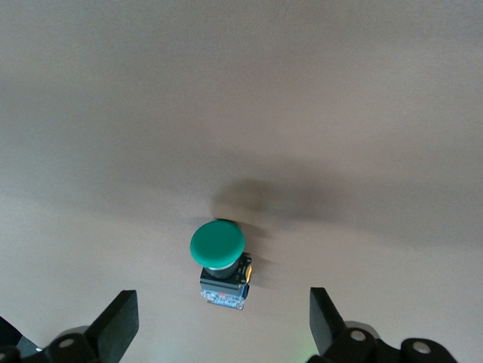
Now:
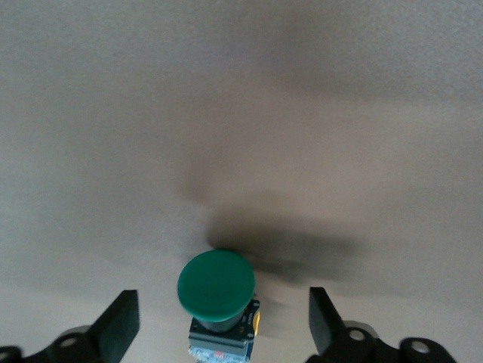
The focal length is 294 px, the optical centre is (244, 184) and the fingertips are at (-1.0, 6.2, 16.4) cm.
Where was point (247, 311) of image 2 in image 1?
[242, 265]
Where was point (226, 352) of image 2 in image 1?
[226, 293]
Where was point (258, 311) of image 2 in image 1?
[250, 265]
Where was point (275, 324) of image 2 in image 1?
[266, 276]
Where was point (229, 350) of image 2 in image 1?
[229, 292]
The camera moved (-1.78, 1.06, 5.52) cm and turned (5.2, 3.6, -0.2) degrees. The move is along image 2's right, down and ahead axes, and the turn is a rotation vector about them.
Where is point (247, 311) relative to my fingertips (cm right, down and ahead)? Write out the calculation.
Match in image 1: (242, 265)
Lens distortion: small
With the camera's turn undone = (242, 265) rotated by (-5.2, -3.6, 0.2) degrees = (223, 295)
Parallax in x = 223 - 247 = -24 px
Pixels from centre = 223 - 244 = -21 px
Depth = (focal length · move right - pixels from centre · move ahead) / parallax = (294 · (-1.78) - (-21) · 5.52) / (-24) = (-523.32 - (-115.92)) / (-24) = -407.4 / (-24) = 17.0 cm
Right of the camera = (x - centre x) · depth / focal length = (247 - 244) · 17.0 / 294 = 0.2 cm
Down from the camera = (y - centre y) · depth / focal length = (311 - 184) · 17.0 / 294 = 7.3 cm
Offset = (right, down, depth) - fingertips = (0.2, 7.3, 17.0) - (-1.0, 6.2, 16.4) = (1.2, 1.1, 0.6) cm
Would closing now pinch that exact spot? maybe
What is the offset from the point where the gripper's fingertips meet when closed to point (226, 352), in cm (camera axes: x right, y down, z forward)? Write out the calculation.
Match in image 1: (226, 293)
Lens distortion: small
With the camera's turn undone = (226, 293) rotated by (-5.2, -3.6, 0.2) degrees = (206, 325)
Parallax in y = 325 - 352 = -27 px
Pixels from centre = 325 - 184 = 141 px
Depth = (focal length · move down - pixels from centre · move ahead) / parallax = (294 · 1.06 - 141 · 5.52) / (-27) = (311.64 - 778.32) / (-27) = -466.68 / (-27) = 17.3 cm
Right of the camera = (x - centre x) · depth / focal length = (226 - 244) · 17.3 / 294 = -1.1 cm
Down from the camera = (y - centre y) · depth / focal length = (352 - 184) · 17.3 / 294 = 9.9 cm
Offset = (right, down, depth) - fingertips = (-1.1, 9.9, 17.3) - (-1.0, 6.2, 16.4) = (-0.1, 3.7, 0.9) cm
Would closing now pinch that exact spot? no
